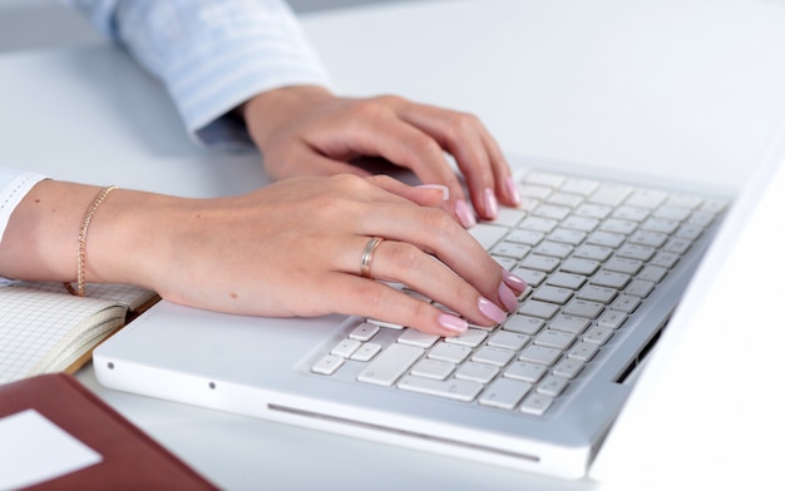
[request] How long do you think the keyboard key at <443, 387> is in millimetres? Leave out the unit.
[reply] 34
